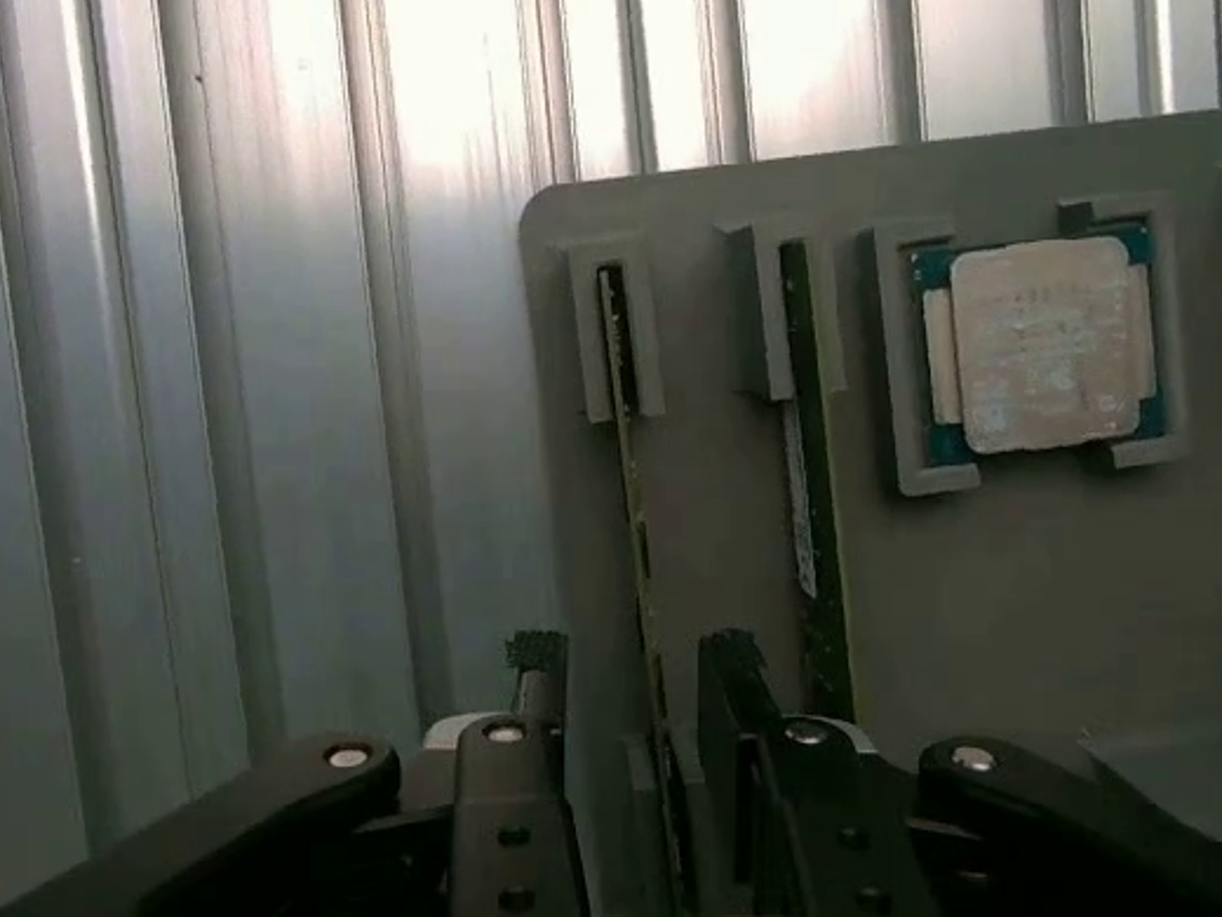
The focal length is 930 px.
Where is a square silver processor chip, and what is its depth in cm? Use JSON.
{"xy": [1039, 306], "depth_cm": 19.3}
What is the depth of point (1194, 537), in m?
0.210
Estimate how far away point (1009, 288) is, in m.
0.192
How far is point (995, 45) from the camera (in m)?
0.210
